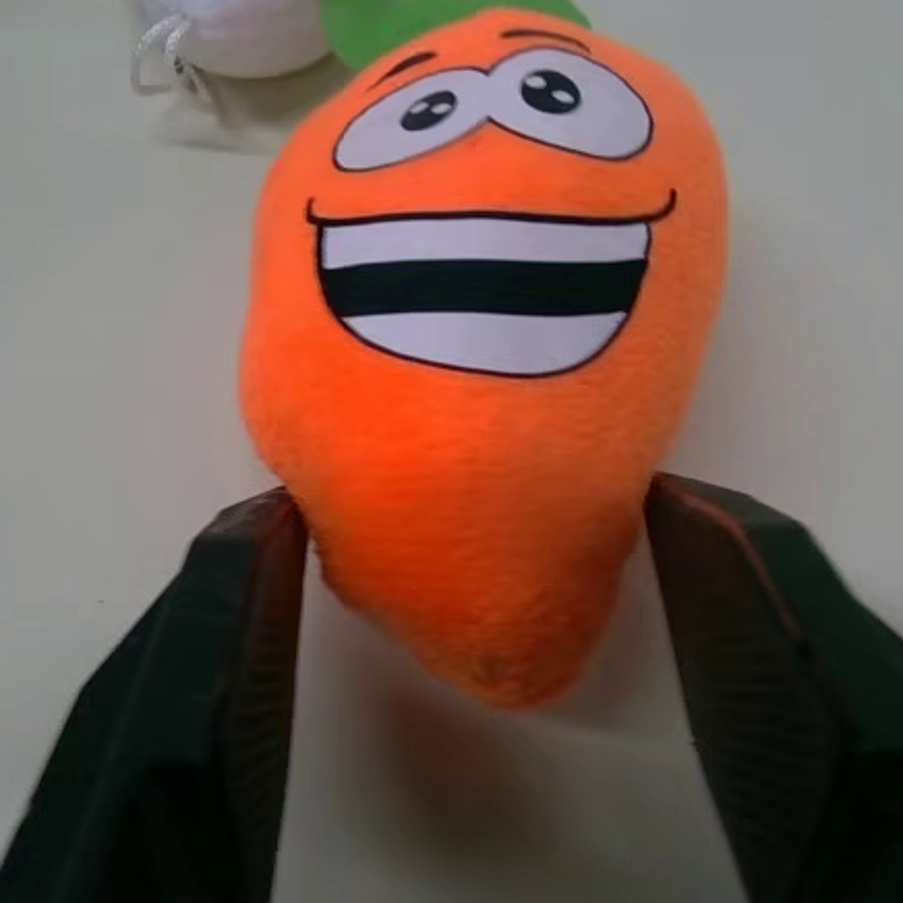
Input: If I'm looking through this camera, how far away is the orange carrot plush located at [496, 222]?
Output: Its depth is about 9.5 centimeters.
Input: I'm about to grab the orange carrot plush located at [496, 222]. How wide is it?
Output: It measures about 5.8 centimeters.
